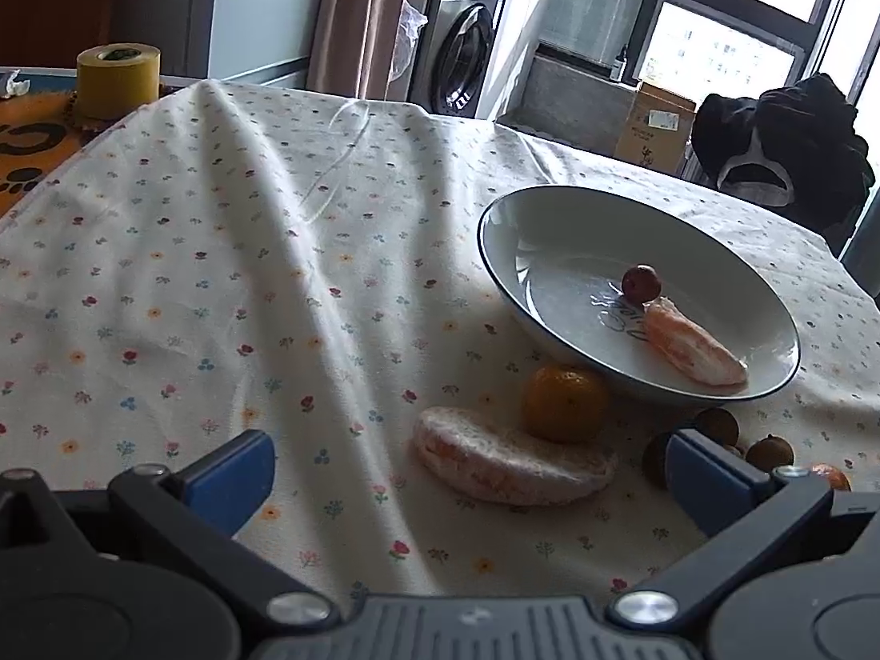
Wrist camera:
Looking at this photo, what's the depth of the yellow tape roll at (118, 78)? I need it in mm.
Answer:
411 millimetres.
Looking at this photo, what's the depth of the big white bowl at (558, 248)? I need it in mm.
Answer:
383 millimetres.
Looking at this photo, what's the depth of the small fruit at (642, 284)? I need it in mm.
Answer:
358 millimetres.
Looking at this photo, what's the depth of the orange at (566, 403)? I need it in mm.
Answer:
248 millimetres.
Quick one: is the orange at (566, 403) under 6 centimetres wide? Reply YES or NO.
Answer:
YES
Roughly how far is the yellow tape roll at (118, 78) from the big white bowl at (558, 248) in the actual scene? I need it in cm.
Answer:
Estimated: 38.3 centimetres.
